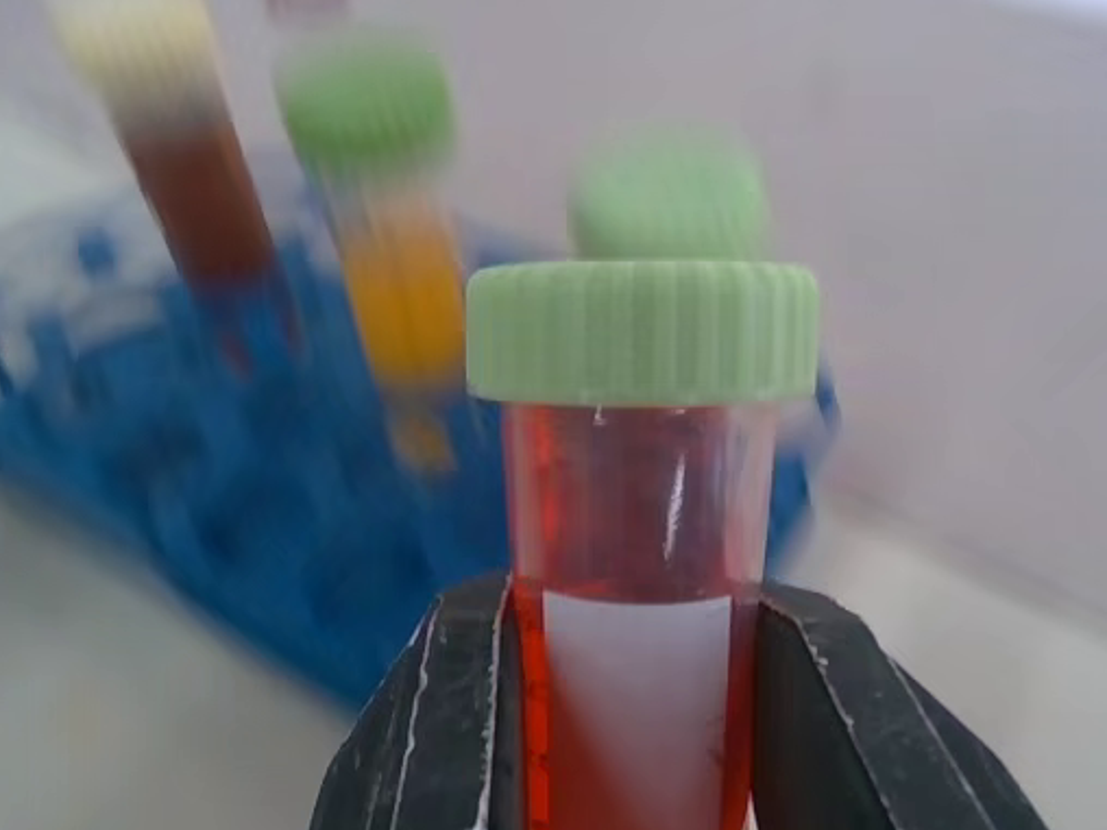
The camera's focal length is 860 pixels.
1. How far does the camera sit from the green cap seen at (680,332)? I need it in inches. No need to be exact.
3 in
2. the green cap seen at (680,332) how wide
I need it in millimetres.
12 mm
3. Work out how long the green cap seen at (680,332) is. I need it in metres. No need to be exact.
0.03 m
